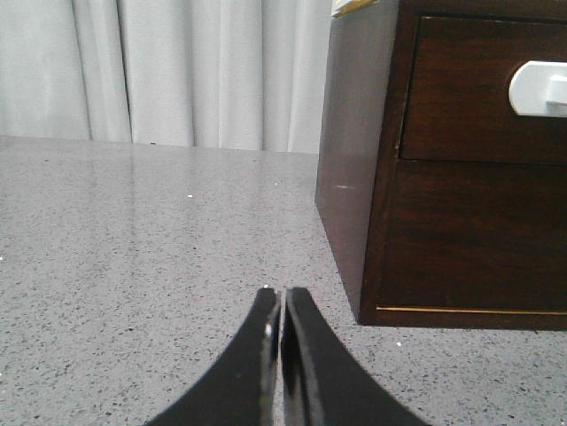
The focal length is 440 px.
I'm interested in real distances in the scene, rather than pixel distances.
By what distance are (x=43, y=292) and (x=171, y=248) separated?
10.5cm

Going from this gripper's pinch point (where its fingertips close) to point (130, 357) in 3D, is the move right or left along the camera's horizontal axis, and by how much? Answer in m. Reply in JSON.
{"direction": "left", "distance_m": 0.089}

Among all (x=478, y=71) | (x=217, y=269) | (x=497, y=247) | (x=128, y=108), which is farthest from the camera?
(x=128, y=108)

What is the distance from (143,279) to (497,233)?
254 millimetres

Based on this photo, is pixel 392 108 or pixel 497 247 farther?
pixel 497 247

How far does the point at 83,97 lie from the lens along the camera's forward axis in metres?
0.744

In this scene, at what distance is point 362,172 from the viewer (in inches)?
11.62

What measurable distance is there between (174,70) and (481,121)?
0.572 m

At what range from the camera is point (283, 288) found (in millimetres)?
336

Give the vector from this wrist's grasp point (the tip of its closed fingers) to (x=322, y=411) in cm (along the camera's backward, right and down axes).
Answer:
(5.3, 0.6, -0.2)

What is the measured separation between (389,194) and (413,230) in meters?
0.029

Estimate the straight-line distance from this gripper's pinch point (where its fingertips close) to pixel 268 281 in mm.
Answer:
232

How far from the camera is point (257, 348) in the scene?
0.082 metres

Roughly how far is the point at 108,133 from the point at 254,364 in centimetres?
76.1

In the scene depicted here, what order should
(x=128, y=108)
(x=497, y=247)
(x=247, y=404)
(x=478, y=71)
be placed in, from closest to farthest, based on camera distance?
(x=247, y=404) < (x=478, y=71) < (x=497, y=247) < (x=128, y=108)

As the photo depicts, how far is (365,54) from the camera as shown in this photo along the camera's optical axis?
30.0cm

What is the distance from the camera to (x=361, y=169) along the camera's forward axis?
301 millimetres

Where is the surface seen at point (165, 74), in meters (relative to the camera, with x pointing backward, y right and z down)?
(-0.723, -0.196, -0.198)

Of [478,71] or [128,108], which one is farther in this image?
[128,108]

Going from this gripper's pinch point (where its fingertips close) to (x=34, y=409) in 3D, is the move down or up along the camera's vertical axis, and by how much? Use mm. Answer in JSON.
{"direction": "down", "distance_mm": 73}

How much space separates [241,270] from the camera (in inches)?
14.21

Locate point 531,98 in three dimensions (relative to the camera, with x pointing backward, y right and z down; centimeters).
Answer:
(-24.9, 13.9, -5.5)

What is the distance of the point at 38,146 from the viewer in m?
0.703

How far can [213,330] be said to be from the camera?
284 mm

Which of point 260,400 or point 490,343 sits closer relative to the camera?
point 260,400

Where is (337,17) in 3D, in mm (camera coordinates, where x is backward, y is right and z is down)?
(-406, 50, -164)
